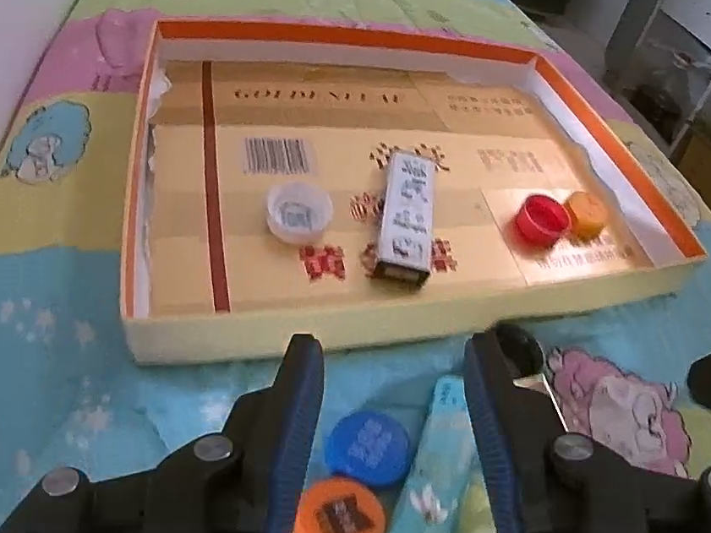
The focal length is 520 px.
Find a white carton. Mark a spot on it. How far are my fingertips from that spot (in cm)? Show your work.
Where the fingertips would meet: at (394, 348), depth ≈ 13.1 cm
White carton: at (407, 219), depth ≈ 24.8 cm
Ahead = object depth - fingertip depth = 24.8 - 13.1 = 11.7 cm
Right of the fingertips ≈ 0.6 cm
Down from the fingertips ≈ -3.2 cm
Straight-line distance = √(ahead² + right² + down²) = √(11.7² + 0.6² + (-3.2)²) = 12.1 cm
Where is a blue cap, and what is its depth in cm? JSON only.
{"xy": [368, 446], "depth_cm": 16.6}
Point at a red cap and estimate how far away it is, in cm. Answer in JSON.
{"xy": [540, 219], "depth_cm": 29.3}
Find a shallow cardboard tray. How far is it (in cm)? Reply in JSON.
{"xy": [622, 293], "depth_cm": 25.3}
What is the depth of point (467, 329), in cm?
21.9
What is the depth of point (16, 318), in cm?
16.7
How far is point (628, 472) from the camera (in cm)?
6.9
